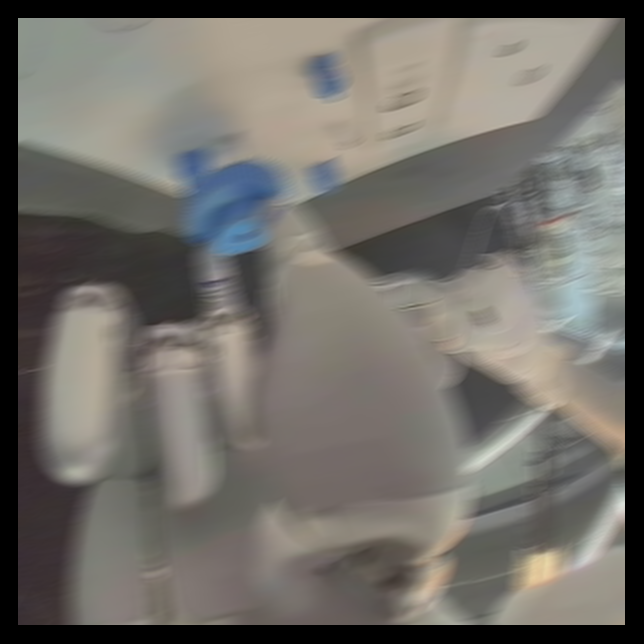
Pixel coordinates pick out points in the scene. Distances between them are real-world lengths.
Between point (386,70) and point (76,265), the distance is 74.5 centimeters.
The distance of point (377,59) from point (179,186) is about 16.5 centimeters.
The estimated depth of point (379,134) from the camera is 17.6 centimeters.
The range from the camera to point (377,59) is 10.1 centimeters.
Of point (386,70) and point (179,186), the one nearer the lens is point (386,70).
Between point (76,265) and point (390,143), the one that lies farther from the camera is point (76,265).
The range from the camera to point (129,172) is 11.9 centimeters.
